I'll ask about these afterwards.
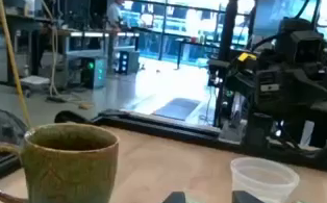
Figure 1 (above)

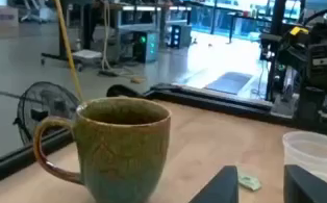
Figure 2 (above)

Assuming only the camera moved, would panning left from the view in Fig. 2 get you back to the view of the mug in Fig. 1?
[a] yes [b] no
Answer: b
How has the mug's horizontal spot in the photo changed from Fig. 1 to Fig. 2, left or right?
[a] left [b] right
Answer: b
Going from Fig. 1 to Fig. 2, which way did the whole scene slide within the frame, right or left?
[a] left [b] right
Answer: b
